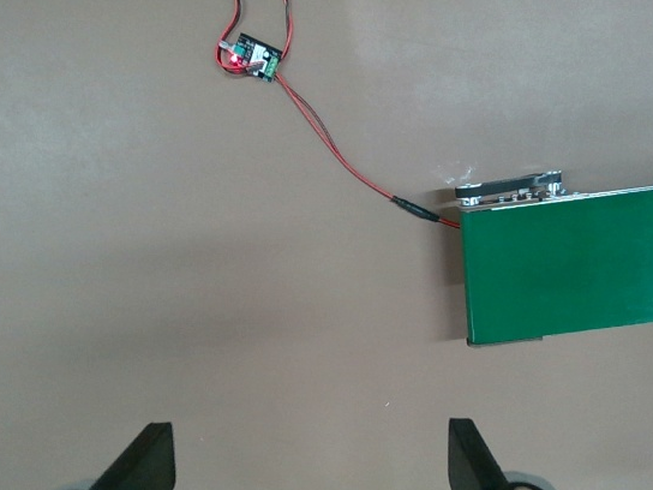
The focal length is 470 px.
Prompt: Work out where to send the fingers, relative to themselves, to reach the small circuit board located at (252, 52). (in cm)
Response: 8.8 centimetres to the left; 25.0 centimetres up; 35.7 centimetres forward

